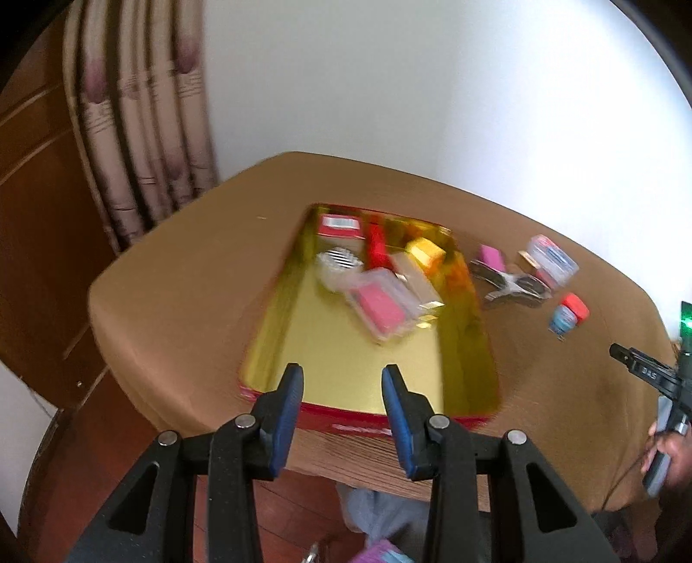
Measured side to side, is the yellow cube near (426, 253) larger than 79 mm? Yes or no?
No
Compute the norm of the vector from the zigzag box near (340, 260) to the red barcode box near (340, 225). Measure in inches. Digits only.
2
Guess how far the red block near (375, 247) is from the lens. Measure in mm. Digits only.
291
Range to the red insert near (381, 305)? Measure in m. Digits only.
0.25
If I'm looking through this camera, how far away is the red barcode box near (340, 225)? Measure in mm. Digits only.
282
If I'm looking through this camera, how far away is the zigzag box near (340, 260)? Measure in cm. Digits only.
26
